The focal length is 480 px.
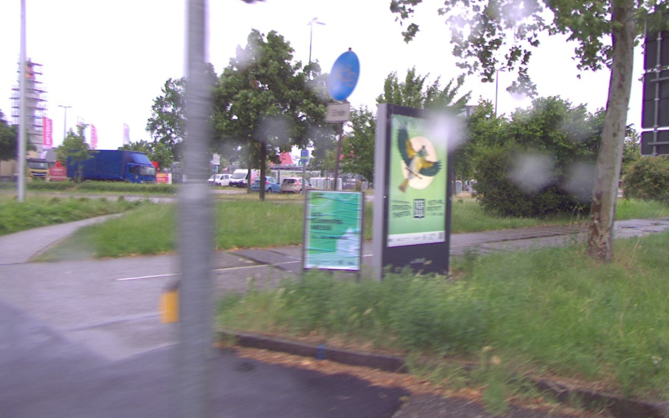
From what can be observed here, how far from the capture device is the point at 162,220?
11.2m

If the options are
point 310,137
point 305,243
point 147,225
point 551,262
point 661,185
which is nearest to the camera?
point 305,243

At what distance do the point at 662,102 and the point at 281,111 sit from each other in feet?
41.1

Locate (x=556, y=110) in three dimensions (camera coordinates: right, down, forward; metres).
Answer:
(9.03, -3.82, 18.81)

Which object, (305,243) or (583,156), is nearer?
(305,243)

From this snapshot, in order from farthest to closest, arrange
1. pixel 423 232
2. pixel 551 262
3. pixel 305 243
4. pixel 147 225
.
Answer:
pixel 147 225, pixel 423 232, pixel 551 262, pixel 305 243

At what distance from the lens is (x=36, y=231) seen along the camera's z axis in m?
11.0

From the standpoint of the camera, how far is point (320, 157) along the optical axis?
21238mm

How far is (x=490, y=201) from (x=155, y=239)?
13.6m

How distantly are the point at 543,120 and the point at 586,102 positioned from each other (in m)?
3.78

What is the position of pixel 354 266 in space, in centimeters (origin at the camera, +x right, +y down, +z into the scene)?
(34, 91, 798)

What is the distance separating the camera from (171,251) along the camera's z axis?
8.99 metres

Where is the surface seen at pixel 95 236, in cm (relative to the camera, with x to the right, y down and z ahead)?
(-463, 50, 968)

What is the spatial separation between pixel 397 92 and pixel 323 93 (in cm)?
616

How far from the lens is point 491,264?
21.9ft

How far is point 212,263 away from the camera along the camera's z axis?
26.0 ft

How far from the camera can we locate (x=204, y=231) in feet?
35.7

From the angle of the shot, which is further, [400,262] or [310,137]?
[310,137]

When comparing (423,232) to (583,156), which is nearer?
(423,232)

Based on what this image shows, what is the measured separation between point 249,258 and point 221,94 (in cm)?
1170

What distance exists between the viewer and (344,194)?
213 inches

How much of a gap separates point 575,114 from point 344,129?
52.0ft

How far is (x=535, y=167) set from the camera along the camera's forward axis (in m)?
17.6
